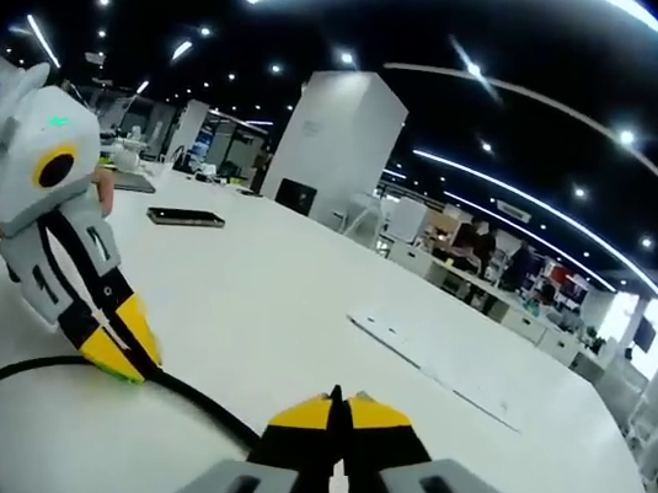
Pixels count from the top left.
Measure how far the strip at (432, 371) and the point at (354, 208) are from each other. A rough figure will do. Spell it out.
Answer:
eight feet
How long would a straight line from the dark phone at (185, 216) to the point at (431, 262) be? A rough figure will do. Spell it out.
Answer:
seven feet
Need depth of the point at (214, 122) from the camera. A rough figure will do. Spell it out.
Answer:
sixteen feet
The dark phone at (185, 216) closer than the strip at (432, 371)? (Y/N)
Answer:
N
